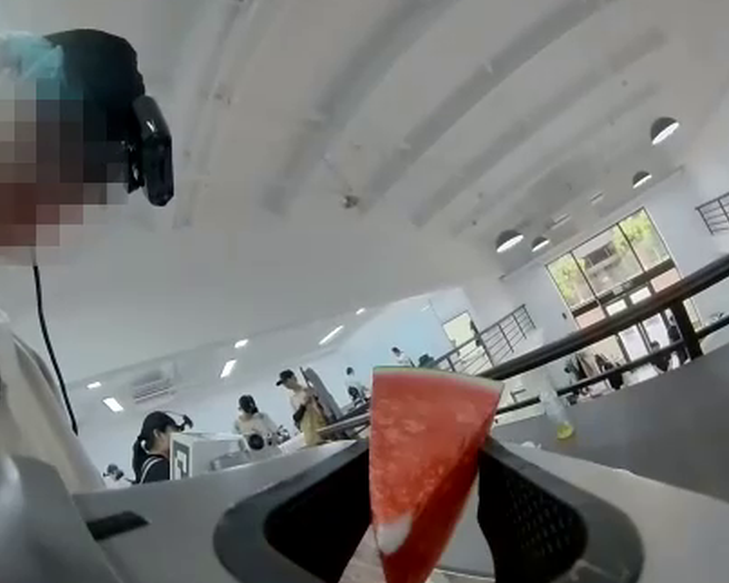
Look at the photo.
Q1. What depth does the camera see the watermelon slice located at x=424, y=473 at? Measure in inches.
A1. about 3 inches

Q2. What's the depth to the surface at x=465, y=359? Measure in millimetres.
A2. about 5729 millimetres

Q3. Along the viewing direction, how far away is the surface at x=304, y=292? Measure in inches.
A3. about 136 inches

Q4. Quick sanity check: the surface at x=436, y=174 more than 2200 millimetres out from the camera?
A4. yep

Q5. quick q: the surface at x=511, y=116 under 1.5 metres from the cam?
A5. nope

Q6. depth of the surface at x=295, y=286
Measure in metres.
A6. about 3.41 metres

